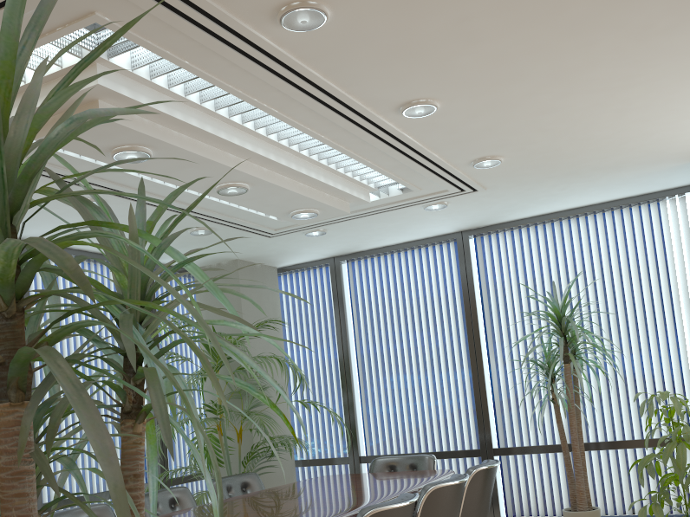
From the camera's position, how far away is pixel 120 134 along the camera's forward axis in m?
4.01

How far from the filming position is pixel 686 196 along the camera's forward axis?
7.24m

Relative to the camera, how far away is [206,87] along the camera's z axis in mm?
4036

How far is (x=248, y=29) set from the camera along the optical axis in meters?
3.45

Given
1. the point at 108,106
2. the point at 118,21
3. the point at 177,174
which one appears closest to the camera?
the point at 118,21

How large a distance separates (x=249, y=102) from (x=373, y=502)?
2.46 metres

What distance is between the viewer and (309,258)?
866 centimetres

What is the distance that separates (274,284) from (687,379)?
4.46 metres

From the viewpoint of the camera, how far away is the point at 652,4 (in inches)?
144

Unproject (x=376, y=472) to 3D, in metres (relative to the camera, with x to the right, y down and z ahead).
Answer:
(0.29, 1.93, 6.75)

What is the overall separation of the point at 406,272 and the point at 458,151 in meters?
3.07

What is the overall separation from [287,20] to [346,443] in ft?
19.6

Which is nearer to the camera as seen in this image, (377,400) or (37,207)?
(37,207)

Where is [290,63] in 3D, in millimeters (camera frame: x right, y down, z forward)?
(-263, -937, 3812)

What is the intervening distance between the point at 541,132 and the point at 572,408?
101 inches

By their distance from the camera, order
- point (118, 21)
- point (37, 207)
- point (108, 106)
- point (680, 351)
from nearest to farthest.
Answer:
point (118, 21)
point (108, 106)
point (37, 207)
point (680, 351)

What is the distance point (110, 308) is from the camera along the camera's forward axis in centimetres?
119

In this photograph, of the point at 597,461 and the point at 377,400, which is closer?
the point at 597,461

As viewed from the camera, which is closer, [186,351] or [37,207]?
[37,207]

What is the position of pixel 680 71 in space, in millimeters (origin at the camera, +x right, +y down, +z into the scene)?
(1881, -1042, 4466)

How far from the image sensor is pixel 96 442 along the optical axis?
2.44ft

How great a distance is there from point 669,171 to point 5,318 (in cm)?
644

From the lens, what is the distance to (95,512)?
4.95m
